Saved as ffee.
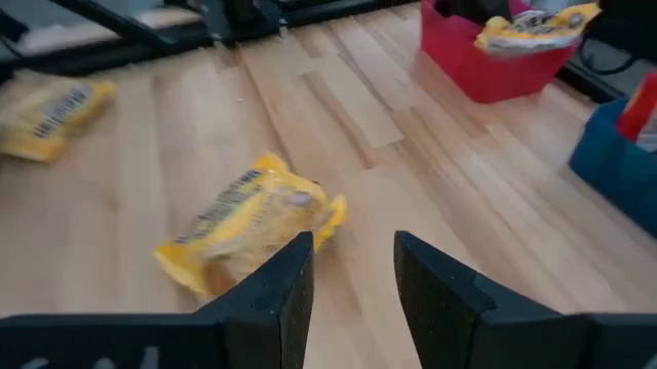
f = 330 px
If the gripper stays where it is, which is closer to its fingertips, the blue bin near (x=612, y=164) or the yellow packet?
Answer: The yellow packet.
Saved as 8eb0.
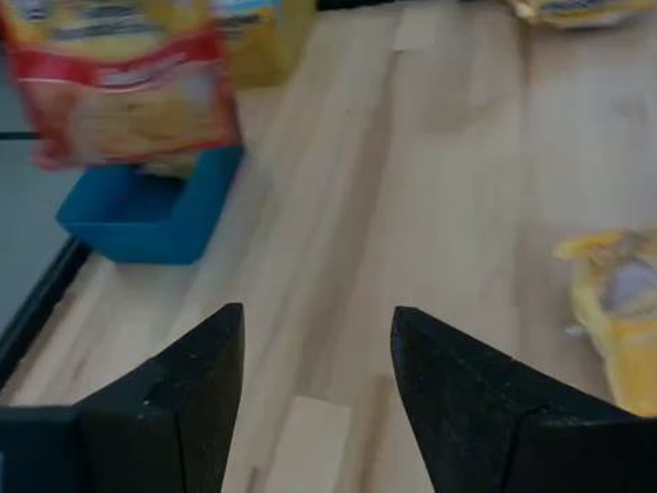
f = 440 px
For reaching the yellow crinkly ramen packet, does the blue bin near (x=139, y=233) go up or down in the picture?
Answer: Up.
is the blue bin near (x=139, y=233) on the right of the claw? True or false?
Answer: False.
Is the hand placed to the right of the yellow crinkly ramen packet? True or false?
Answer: True.
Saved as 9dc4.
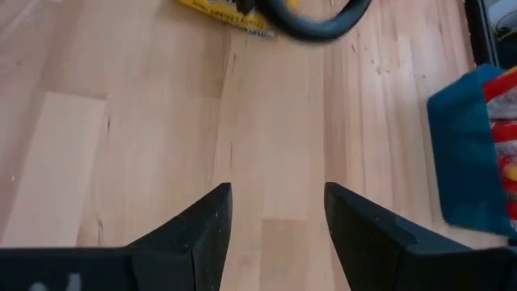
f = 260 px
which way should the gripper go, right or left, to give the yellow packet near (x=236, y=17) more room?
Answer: Right.
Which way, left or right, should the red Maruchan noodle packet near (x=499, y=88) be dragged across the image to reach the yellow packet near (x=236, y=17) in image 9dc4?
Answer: Left.
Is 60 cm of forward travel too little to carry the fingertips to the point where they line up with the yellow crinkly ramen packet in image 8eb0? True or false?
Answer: False.
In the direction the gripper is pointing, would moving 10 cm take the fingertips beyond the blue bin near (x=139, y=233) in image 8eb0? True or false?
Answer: False.
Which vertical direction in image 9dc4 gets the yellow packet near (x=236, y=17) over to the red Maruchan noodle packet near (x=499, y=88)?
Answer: Down.
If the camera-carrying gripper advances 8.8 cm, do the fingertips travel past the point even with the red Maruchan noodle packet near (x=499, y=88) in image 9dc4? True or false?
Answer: False.
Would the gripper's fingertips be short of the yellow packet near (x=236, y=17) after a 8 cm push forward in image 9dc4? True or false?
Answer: True.
